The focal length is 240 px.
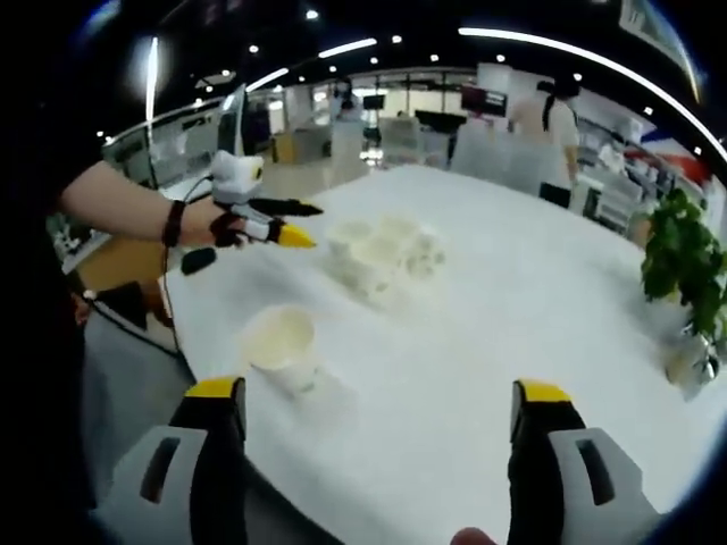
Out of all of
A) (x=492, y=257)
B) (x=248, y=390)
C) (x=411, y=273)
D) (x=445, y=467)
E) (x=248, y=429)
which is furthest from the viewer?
(x=492, y=257)

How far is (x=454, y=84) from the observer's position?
13.207 ft

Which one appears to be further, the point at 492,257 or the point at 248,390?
the point at 492,257

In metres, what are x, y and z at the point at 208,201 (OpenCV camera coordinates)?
(-0.245, -0.110, 0.279)

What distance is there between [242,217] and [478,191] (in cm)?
84.2

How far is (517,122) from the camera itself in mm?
1671

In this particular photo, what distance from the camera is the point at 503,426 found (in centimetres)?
20.3

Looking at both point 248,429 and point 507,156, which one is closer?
point 248,429

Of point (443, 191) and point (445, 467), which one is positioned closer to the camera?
point (445, 467)

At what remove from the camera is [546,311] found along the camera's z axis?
1.111 ft

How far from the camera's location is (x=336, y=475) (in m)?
0.17

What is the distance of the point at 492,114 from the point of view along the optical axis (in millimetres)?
2201

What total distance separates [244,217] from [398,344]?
10.38 inches

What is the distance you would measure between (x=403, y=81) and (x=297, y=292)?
639.0 centimetres

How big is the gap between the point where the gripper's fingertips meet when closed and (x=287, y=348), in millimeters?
125

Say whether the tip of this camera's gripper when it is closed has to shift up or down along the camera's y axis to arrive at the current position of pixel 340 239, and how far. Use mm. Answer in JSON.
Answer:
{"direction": "up", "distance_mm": 112}

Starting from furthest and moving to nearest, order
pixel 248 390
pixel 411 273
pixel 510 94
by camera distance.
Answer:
pixel 510 94, pixel 411 273, pixel 248 390

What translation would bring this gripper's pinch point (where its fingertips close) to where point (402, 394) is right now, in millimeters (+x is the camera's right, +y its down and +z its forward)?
(19, 78, 121)

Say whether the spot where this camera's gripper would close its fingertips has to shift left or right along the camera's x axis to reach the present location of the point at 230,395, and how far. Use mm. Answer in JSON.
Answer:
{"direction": "left", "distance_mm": 72}

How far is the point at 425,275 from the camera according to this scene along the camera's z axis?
16.03 inches

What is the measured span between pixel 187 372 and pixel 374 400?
10.52 inches

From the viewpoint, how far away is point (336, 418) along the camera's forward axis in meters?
0.23

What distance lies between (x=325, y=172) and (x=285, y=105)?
8.929 feet

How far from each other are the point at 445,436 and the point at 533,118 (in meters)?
2.53

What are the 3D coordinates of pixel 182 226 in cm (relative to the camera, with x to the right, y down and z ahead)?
(-27.0, -7.0, 25.2)

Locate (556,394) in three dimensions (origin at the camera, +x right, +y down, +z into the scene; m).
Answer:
(0.075, 0.050, 0.071)

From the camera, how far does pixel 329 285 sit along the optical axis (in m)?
0.40
